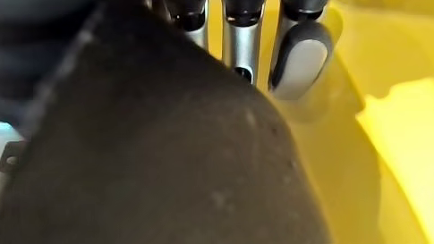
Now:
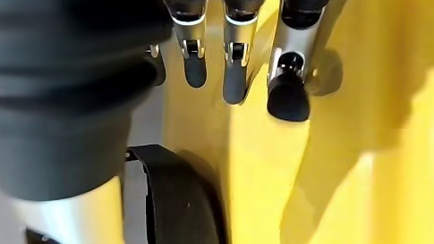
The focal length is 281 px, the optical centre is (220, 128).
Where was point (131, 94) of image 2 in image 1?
on the gripper
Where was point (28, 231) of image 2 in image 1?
on the gripper
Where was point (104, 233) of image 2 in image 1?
moved
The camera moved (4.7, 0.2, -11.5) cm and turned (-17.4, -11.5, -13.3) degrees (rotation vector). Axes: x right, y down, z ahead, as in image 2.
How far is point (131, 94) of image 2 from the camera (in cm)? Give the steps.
In image 1: it moves with the camera, so can't triangulate
Depth by eye ~ 5.9 cm
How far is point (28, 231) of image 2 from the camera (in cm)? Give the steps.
In image 1: it moves with the camera, so can't triangulate
Depth by eye ~ 7.1 cm
